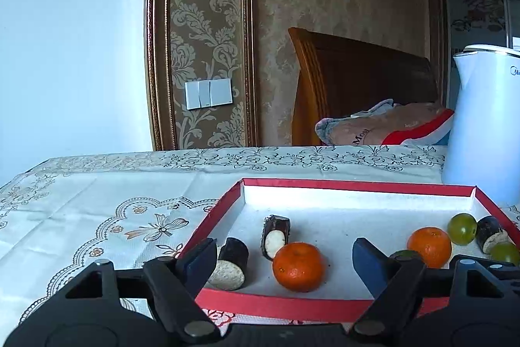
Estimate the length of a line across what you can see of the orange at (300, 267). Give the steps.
True span ≈ 4.3 cm
Opposite edges: (272, 264), (325, 271)
Span in pixels = √((325 − 272)² + (271 − 264)²) = 53 px
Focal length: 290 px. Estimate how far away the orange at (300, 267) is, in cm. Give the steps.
Depth = focal length × true span ÷ span in pixels = 290 × 4.3 ÷ 53 = 23.5 cm
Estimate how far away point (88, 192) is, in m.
0.40
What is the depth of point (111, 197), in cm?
38.5
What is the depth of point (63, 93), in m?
0.65
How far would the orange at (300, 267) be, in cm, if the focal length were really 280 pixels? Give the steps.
Depth = focal length × true span ÷ span in pixels = 280 × 4.3 ÷ 53 = 22.7 cm
